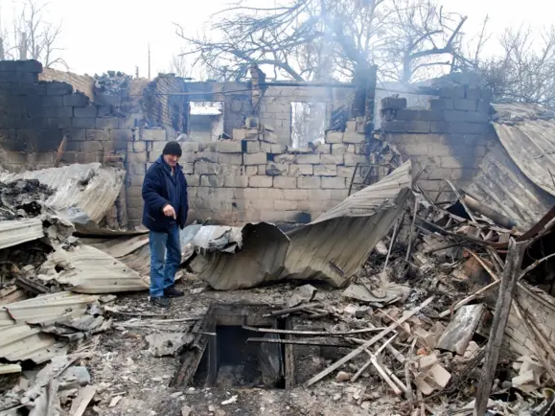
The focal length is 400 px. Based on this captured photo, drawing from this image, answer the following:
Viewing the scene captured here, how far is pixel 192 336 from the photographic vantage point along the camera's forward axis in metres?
3.85

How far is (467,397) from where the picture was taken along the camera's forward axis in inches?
112

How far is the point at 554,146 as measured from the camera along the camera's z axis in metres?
7.48

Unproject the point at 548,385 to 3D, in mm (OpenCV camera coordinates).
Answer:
(1740, 1141, 2614)

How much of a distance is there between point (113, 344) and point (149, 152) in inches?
217

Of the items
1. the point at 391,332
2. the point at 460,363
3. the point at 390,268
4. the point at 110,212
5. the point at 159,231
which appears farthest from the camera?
the point at 110,212

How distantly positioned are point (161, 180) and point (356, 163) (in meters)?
4.92

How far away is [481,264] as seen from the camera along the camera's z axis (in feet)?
14.0

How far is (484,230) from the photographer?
4.81 metres

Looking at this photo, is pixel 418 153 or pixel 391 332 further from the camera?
pixel 418 153

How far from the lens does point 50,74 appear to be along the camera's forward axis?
12.4 metres

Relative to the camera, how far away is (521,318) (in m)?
2.86

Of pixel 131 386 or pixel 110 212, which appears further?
pixel 110 212

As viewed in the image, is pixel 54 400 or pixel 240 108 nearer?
pixel 54 400

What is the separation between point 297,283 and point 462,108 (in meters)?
5.42

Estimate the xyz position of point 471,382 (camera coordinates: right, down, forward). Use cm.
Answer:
(140, 126, 293)

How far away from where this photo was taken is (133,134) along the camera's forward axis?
8453mm

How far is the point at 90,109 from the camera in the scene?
8377 mm

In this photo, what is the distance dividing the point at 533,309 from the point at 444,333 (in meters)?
0.79

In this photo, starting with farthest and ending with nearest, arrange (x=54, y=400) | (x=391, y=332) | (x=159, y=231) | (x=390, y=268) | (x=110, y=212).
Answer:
(x=110, y=212)
(x=390, y=268)
(x=159, y=231)
(x=391, y=332)
(x=54, y=400)

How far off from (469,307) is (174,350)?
2.72 meters

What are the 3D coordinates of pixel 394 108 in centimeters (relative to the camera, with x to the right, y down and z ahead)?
(234, -199, 812)

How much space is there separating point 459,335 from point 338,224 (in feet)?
6.56
